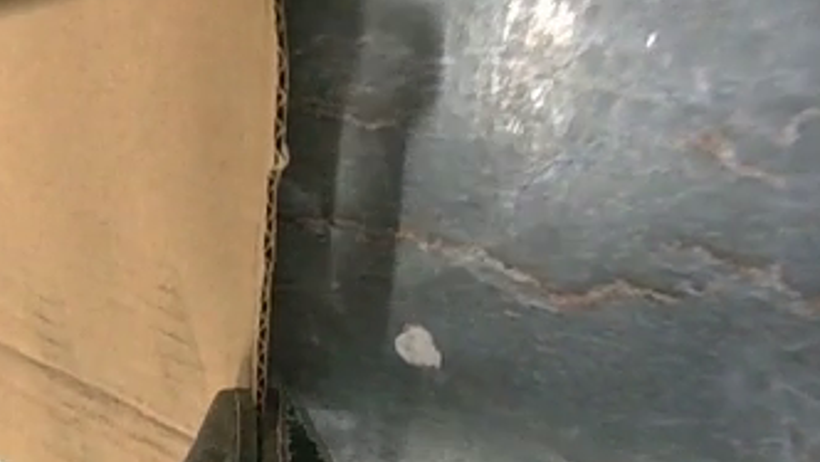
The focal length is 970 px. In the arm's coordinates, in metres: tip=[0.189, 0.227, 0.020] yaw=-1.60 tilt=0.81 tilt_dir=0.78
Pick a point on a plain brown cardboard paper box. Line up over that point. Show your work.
Plain brown cardboard paper box: at (33, 181)
Spot straight below the gripper: (291, 389)
Error right in the image ~ -0.053 m
Error up in the image ~ 0.028 m
Image right, in the arm's axes = (cos(yaw), sin(yaw)) = (cos(-1.60), sin(-1.60)) = (-0.029, -1.000)
Image up, in the arm's axes = (-sin(yaw), cos(yaw)) = (1.000, -0.029)
Move = error right * image right + error up * image up = -0.053 * (-0.029, -1.000) + 0.028 * (1.000, -0.029) = (0.030, 0.052) m
Target = tip + move = (0.189, 0.227) + (0.030, 0.052) = (0.219, 0.279) m
Distance to move = sqrt(0.030**2 + 0.052**2) = 0.060 m
Lined up to begin with (within 0.02 m)? 0.060 >= 0.02, so no
